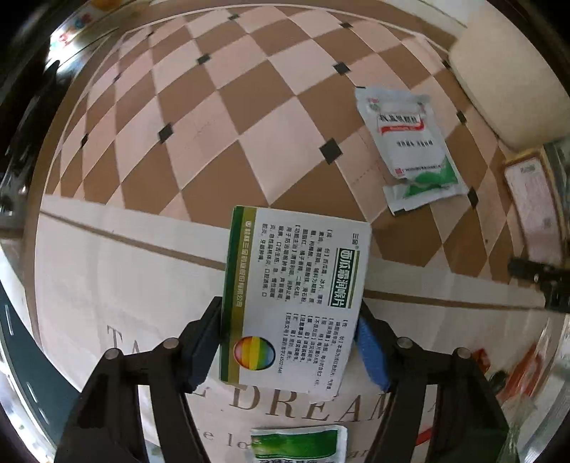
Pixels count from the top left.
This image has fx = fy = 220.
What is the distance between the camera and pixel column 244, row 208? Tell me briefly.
Pixel column 244, row 208 is at a depth of 0.096 m.

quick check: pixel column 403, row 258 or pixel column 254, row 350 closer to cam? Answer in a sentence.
Looking at pixel column 403, row 258 and pixel column 254, row 350, what sits nearer the lens is pixel column 254, row 350.

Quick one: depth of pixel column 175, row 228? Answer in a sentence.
Pixel column 175, row 228 lies at roughly 0.124 m from the camera.

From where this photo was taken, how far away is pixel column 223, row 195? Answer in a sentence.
From the viewpoint of this photo, pixel column 223, row 195 is 0.123 m away.

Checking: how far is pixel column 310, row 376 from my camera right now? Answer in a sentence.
The picture puts pixel column 310, row 376 at a depth of 0.090 m.

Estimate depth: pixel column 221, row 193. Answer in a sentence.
The picture puts pixel column 221, row 193 at a depth of 0.123 m.

